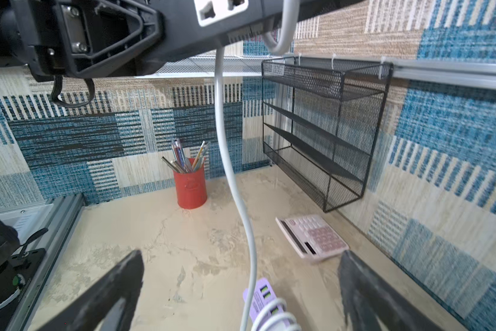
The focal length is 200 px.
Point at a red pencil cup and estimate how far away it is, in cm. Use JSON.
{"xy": [190, 182], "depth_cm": 57.4}
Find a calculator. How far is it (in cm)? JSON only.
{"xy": [315, 240], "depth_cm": 47.5}
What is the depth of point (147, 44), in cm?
13.5
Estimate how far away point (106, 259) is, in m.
0.461
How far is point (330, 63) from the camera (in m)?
0.519
